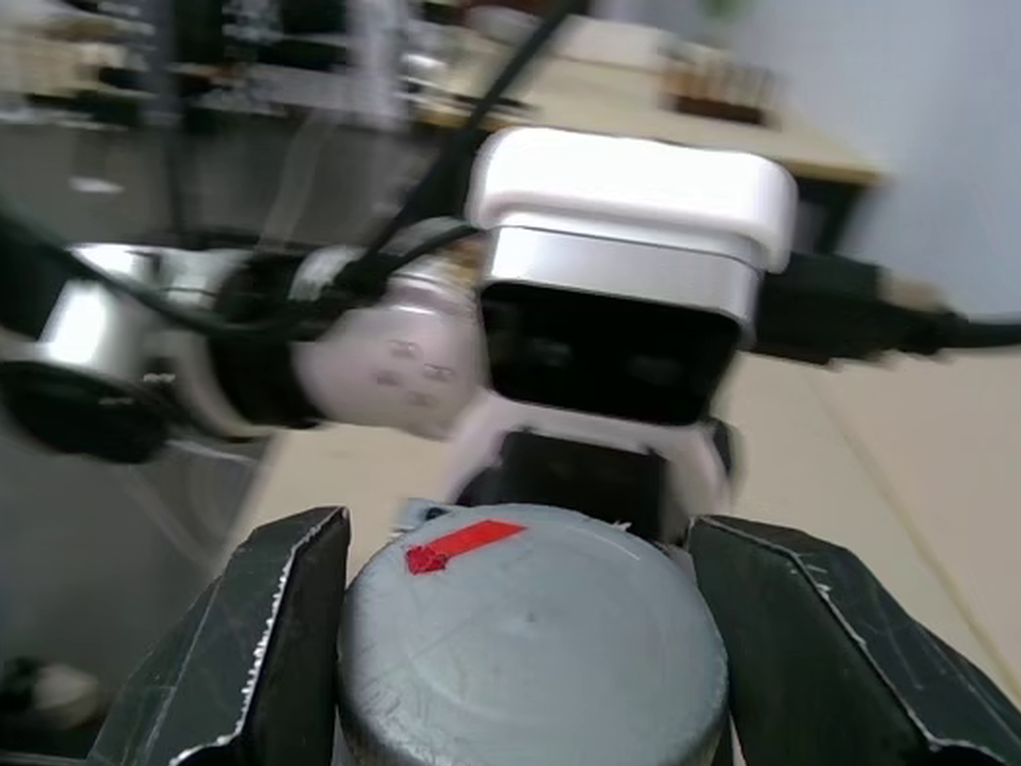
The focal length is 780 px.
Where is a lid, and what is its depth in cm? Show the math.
Pixel: (529, 673)
Opposite edges: (341, 679), (726, 679)
Size in pixels = 726 - 341 = 385 px
Actual size ≈ 4.2 cm
Distance from the camera = focal length · actual size / size in pixels = 780 · 4.2 / 385 = 8.5 cm
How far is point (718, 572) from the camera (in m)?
0.10
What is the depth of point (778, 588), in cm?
7.9
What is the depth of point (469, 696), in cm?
8.0
